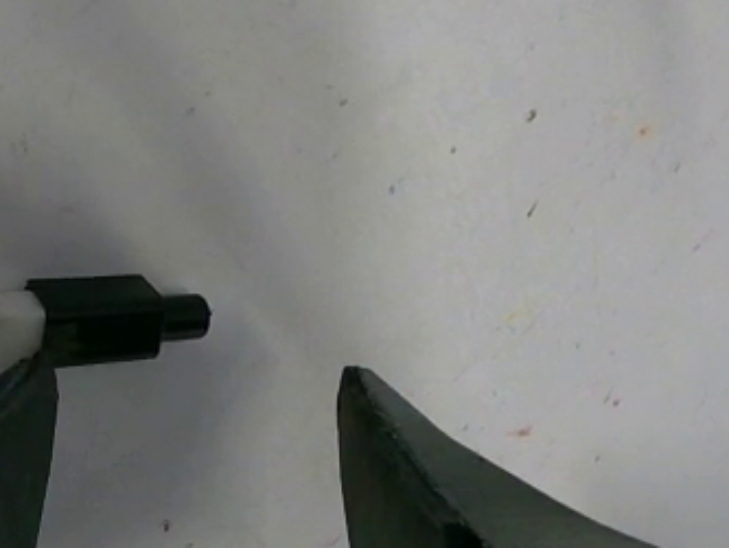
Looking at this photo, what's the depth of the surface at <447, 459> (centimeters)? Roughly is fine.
10 cm
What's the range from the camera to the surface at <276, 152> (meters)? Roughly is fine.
0.17 m
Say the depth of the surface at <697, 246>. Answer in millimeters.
275 mm
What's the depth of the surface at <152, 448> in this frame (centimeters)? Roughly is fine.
18 cm
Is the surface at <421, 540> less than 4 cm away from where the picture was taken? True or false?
False
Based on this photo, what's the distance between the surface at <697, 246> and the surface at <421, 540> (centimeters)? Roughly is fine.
21 cm
